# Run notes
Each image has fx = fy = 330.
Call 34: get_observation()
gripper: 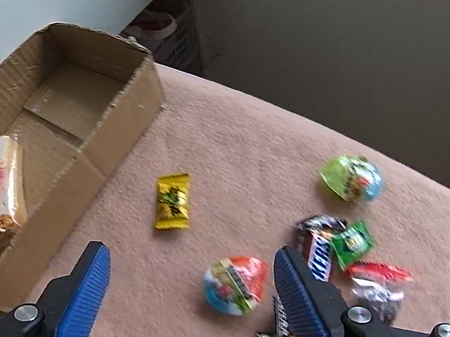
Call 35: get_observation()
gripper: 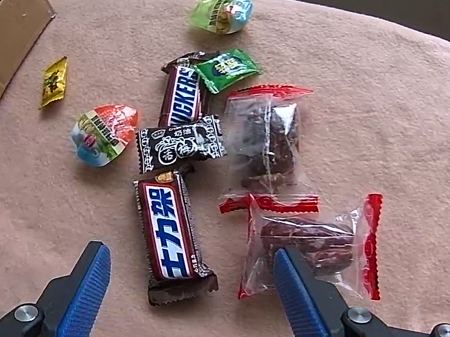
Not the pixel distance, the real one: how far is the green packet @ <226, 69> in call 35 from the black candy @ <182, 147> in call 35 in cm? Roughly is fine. 6 cm.
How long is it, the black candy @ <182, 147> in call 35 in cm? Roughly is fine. 5 cm.
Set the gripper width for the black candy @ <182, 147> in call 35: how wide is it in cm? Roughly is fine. 2 cm.
